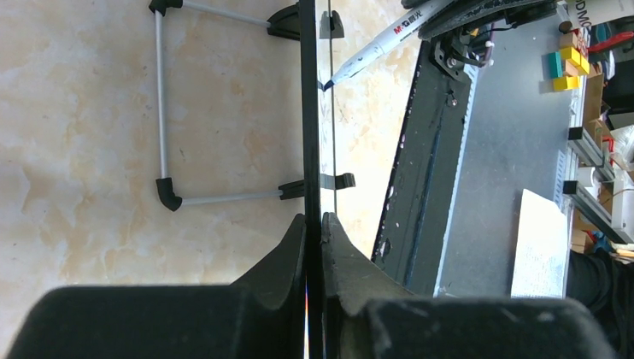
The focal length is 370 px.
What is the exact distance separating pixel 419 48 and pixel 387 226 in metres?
0.234

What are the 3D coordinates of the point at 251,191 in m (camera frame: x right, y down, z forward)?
(-0.055, 0.010, 0.312)

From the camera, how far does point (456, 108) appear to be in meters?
0.516

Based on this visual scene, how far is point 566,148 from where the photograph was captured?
0.794 m

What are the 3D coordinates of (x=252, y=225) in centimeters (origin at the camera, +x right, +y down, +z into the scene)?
(-5.5, 3.9, 31.2)

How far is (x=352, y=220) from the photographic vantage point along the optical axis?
15.28 inches

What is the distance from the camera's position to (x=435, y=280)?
0.470 metres

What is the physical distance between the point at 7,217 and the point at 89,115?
76 mm

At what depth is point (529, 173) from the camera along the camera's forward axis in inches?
26.10

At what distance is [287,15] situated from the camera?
1.084 feet

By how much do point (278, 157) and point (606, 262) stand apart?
1.006 metres

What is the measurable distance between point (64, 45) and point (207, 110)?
9.9 cm

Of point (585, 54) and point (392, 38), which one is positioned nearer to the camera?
point (392, 38)

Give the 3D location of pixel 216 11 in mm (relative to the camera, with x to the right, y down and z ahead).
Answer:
(-81, -135, 293)

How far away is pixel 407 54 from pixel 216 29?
252 mm

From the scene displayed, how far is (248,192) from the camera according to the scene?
0.310 m

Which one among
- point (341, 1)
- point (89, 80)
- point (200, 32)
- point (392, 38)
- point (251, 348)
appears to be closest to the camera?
point (251, 348)

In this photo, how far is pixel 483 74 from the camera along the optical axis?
568 mm

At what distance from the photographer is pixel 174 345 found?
0.031m

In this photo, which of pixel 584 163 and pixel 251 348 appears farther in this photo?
pixel 584 163

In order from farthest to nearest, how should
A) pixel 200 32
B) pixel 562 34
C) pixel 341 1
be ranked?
pixel 562 34
pixel 341 1
pixel 200 32

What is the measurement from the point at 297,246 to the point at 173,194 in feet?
0.628

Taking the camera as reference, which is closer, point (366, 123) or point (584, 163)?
point (366, 123)
